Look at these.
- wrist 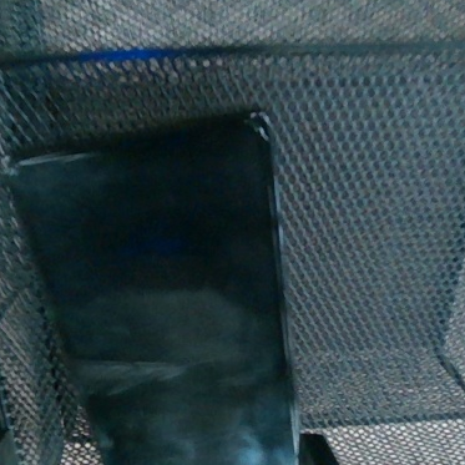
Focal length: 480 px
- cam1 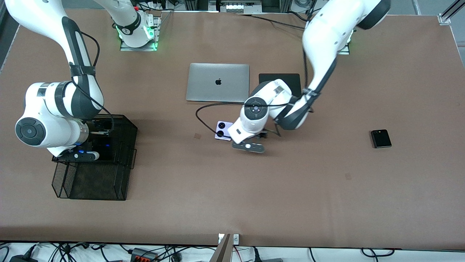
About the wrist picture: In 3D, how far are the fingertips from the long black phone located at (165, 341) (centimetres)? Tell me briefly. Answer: Around 3.8 cm to the long black phone located at (165, 341).
